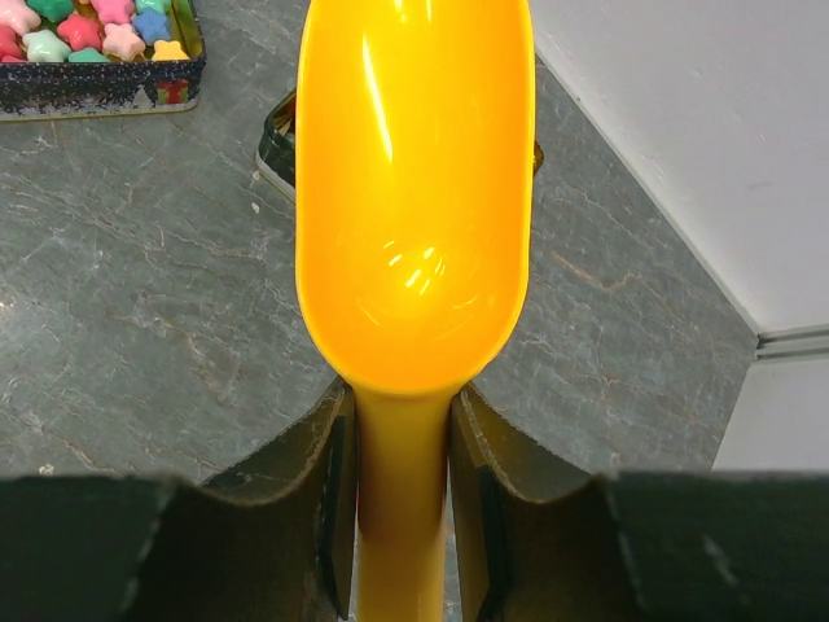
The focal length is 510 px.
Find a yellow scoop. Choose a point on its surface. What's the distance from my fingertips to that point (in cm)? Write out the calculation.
Where the fingertips would meet: pixel (405, 383), depth ≈ 14.9 cm
Yellow scoop: pixel (416, 90), depth ≈ 12.2 cm
Forward = object depth - fingertip depth = 12.2 - 14.9 = -2.7 cm
Right of the fingertips ≈ 0.3 cm
Down from the fingertips ≈ -7.4 cm
Total distance = sqrt(forward^2 + right^2 + down^2) = sqrt((-2.7)^2 + 0.3^2 + (-7.4)^2) = 7.9 cm
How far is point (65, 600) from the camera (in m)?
0.029
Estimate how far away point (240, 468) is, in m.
0.081
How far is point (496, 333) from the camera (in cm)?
12.3
